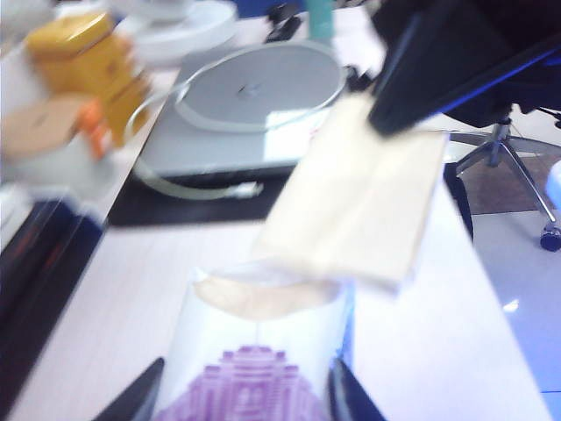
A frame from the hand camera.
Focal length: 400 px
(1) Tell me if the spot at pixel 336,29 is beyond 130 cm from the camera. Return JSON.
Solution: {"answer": false}
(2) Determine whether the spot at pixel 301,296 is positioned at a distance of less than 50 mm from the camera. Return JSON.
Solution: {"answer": false}
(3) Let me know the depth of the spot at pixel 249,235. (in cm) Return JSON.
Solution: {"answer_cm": 34.1}
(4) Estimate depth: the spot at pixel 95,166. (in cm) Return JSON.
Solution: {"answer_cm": 38.1}
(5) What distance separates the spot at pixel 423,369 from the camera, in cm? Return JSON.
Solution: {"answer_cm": 24.3}
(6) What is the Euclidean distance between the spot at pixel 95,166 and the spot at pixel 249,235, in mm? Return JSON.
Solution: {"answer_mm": 168}
